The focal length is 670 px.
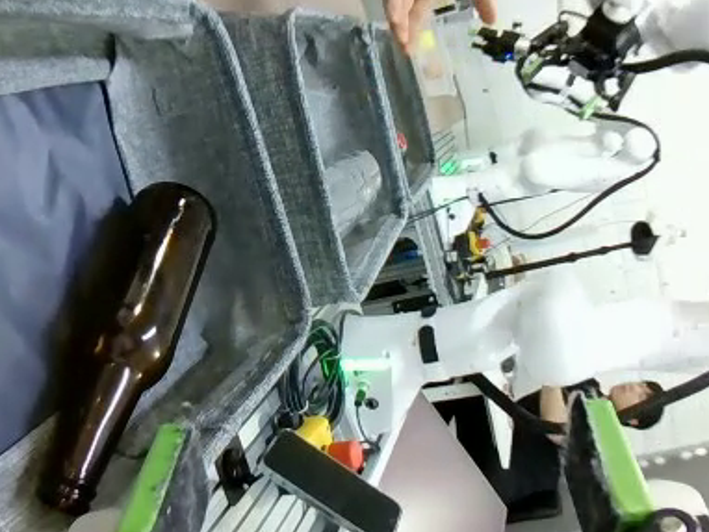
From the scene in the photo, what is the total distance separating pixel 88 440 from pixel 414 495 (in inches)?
34.72

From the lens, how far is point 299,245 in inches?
18.56

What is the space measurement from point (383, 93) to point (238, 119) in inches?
13.01

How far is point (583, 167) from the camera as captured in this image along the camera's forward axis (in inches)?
91.91

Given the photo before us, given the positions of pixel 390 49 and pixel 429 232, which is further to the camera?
pixel 429 232

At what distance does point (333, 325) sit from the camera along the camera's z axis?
1.041 m

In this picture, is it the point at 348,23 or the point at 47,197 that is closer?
the point at 47,197

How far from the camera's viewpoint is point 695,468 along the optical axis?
423.8 cm

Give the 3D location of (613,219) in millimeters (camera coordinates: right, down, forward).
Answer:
(1460, -250, 3601)

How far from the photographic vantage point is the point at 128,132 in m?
0.405

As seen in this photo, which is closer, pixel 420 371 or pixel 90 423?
pixel 90 423

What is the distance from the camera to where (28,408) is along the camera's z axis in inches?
11.53

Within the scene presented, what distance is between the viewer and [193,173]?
431 mm

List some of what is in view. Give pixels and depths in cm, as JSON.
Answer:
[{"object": "brown bottle", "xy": [128, 332], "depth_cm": 32.4}]

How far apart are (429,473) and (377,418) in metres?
0.196

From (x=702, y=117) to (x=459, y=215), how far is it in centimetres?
206.9

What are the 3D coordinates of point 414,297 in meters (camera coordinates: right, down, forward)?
(0.205, 0.106, 2.266)

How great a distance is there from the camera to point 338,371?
101.2cm
